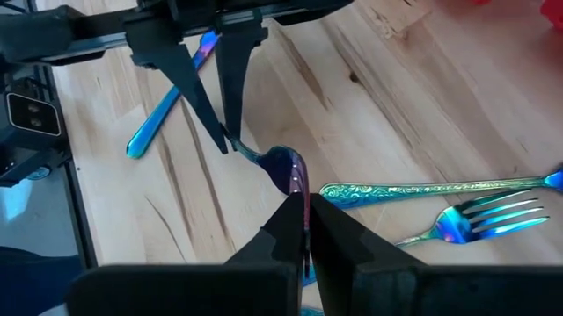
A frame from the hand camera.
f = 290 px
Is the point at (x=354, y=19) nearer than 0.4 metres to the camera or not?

yes

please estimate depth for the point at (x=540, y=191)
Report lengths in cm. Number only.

16.7

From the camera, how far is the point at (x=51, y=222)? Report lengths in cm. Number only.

29.1

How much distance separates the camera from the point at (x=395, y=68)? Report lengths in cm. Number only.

21.3

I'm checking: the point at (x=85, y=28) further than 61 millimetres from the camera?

yes

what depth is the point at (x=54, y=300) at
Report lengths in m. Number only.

0.272

